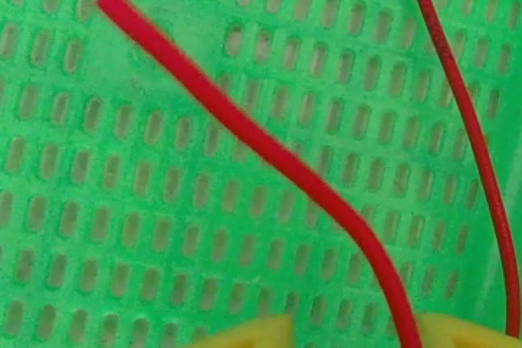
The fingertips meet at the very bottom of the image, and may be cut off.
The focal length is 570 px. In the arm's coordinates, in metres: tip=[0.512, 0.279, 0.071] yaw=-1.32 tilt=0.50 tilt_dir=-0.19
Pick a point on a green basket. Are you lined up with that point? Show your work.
Green basket: at (36, 145)
Spot straight below the gripper: (310, 276)
Gap right in the picture ≈ -0.060 m
Gap up in the picture ≈ 0.032 m
Picture right, in the arm's axes = (cos(yaw), sin(yaw)) = (cos(-1.32), sin(-1.32)) = (0.248, -0.969)
Picture up, in the arm's axes = (-sin(yaw), cos(yaw)) = (0.969, 0.248)
Move = gap right × picture right + gap up × picture up = -0.060 × (0.248, -0.969) + 0.032 × (0.969, 0.248) = (0.016, 0.066) m
New position = tip + move = (0.512, 0.279) + (0.016, 0.066) = (0.528, 0.345) m
Length of the move = √(0.016² + 0.066²) = 0.068 m
Lined up (within 0.02 m)? 0.068 ≥ 0.02, so no
